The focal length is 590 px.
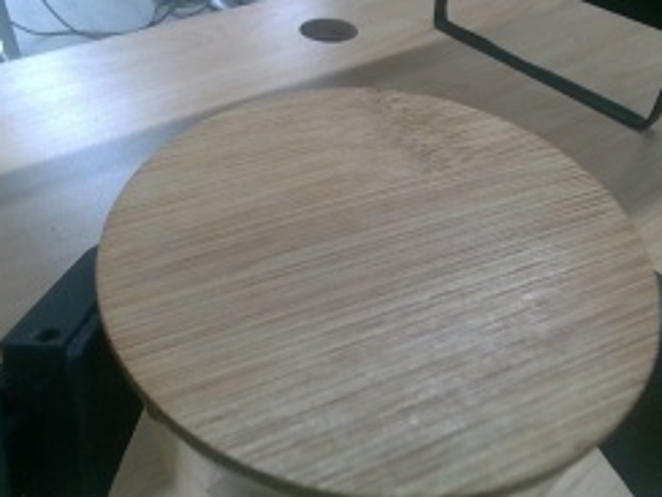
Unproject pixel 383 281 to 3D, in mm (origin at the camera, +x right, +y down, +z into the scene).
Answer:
(5, 3, 59)

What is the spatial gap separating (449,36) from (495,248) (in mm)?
471

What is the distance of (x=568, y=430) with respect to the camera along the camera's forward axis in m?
0.051

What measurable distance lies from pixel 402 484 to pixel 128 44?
0.473 metres

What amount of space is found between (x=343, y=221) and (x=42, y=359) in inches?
1.45

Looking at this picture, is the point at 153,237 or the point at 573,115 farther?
the point at 573,115

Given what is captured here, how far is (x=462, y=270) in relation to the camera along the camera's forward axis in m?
0.061

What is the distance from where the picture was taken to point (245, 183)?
0.068 m

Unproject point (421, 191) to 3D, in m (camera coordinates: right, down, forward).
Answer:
(0.010, -0.007, 0.069)

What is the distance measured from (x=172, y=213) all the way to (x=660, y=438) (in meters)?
0.063

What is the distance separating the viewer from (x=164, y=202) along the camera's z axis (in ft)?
0.215

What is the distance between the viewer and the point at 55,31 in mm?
1866

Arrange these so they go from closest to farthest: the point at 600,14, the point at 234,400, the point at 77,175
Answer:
the point at 234,400, the point at 77,175, the point at 600,14

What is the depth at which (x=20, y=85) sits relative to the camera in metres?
0.399

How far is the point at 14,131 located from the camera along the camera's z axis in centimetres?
35.7

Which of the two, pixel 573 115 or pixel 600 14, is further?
pixel 600 14

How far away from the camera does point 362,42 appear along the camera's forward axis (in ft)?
1.560

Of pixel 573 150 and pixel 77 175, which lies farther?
pixel 573 150

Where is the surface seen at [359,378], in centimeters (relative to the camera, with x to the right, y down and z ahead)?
(0.2, 1.1, 5.2)

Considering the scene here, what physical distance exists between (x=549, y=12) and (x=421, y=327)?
1.865ft

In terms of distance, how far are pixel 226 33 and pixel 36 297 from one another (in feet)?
0.967

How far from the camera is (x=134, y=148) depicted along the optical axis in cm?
35.1

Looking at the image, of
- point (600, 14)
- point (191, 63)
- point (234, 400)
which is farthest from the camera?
point (600, 14)
